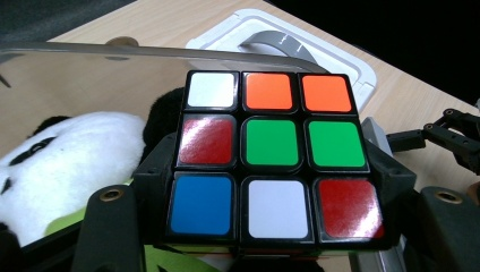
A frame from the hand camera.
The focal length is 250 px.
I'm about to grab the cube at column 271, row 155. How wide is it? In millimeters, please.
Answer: 17
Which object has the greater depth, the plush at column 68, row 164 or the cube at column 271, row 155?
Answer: plush
